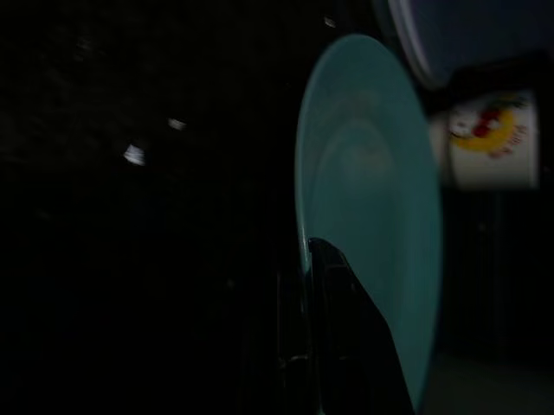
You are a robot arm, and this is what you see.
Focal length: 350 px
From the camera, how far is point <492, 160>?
25.1 centimetres
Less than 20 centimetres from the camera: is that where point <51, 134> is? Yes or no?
Yes
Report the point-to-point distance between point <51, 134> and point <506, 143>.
26.7 centimetres
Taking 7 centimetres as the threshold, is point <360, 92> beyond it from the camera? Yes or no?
Yes
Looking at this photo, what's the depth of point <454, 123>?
26.2 centimetres
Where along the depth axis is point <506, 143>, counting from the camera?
24.3 centimetres
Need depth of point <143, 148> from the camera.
11.3 centimetres
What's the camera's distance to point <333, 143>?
16.5 centimetres
